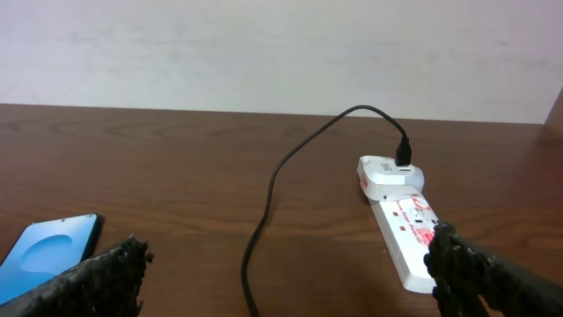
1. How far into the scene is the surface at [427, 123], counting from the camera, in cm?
57.1
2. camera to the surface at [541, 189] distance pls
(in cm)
40.1
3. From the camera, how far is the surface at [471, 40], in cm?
52.2
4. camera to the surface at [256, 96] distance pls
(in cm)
59.5
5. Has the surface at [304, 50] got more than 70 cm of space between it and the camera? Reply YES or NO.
NO
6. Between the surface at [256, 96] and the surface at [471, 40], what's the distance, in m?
0.418
